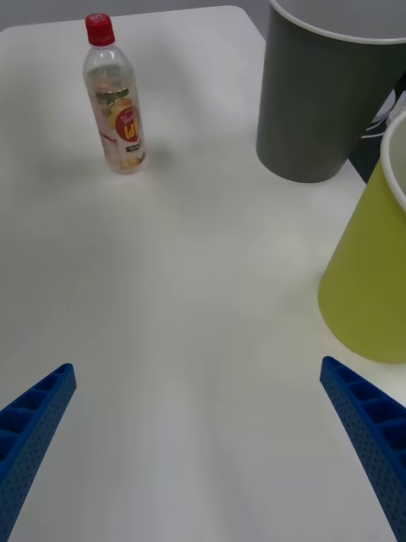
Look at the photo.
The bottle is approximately 6.2 cm in width.
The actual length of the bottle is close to 20.6 cm.
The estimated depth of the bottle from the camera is 43.3 cm.
